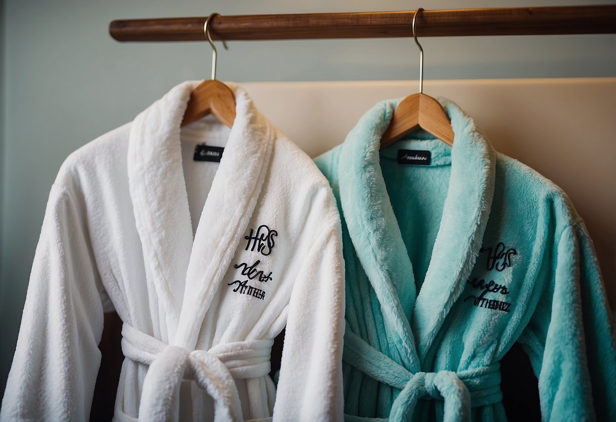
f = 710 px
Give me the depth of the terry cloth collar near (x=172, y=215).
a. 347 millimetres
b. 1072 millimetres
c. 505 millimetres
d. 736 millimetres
b.
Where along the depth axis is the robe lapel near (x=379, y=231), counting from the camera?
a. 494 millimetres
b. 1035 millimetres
b.
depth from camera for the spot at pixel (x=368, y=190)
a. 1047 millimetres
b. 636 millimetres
a.
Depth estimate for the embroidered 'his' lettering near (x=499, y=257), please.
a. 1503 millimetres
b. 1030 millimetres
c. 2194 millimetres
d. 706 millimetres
b.
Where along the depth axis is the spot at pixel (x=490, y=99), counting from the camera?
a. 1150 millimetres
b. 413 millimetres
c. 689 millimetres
a.
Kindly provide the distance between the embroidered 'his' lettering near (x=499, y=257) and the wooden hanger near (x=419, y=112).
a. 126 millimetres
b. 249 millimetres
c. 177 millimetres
b.
